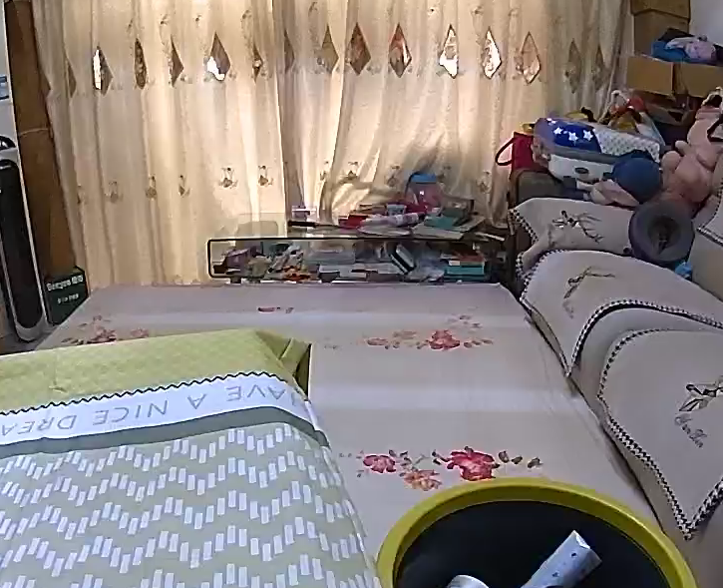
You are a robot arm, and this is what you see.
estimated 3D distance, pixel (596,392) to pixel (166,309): 1.66 m.
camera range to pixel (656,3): 2.42 m.
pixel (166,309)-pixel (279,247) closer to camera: Pixel (166,309).
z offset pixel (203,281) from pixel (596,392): 1.44 m.
